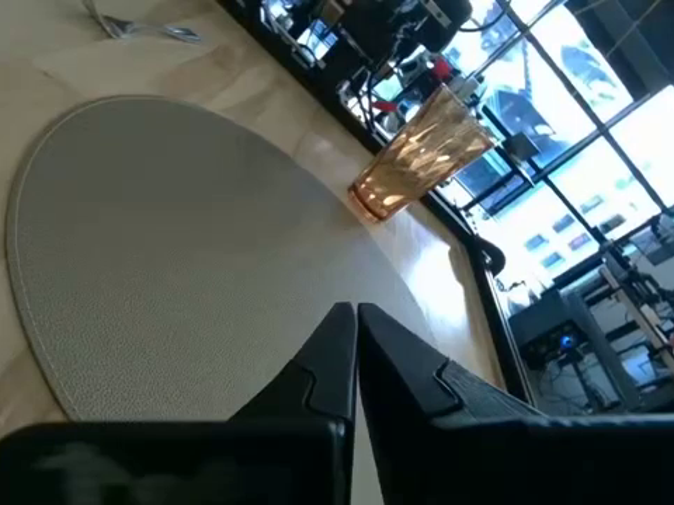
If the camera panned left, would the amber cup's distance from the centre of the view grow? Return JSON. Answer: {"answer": "yes"}
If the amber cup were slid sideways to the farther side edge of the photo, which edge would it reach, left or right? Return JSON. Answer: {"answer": "left"}
